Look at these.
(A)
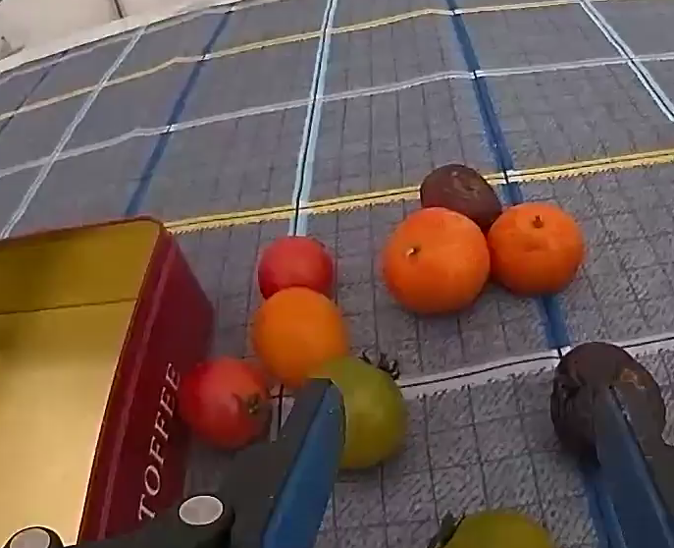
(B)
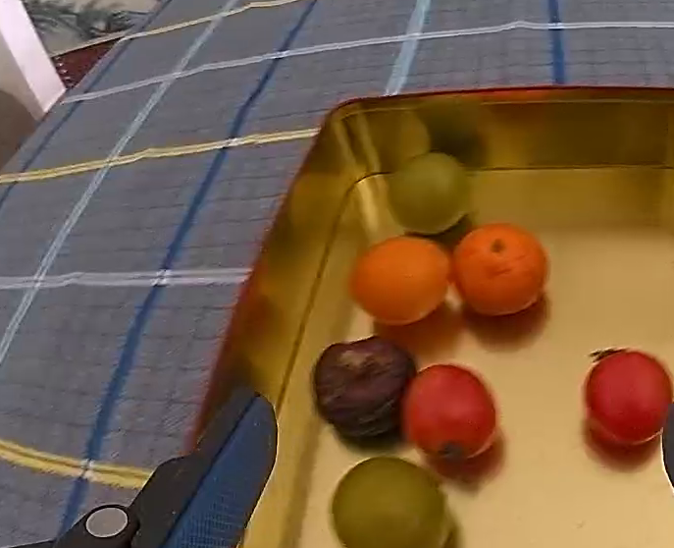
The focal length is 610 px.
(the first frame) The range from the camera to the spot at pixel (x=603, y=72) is 13 inches.
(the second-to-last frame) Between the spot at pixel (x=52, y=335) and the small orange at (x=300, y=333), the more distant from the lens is the spot at pixel (x=52, y=335).
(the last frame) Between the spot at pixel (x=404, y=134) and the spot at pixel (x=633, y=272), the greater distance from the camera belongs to the spot at pixel (x=404, y=134).
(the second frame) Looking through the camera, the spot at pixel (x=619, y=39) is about 14 inches away.
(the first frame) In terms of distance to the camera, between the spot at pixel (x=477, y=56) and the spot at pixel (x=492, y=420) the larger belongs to the spot at pixel (x=477, y=56).
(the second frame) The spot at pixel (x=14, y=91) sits 64 inches from the camera.
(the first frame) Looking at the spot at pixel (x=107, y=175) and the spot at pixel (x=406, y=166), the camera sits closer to the spot at pixel (x=406, y=166).
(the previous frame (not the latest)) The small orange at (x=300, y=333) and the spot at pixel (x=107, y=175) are 9 inches apart.
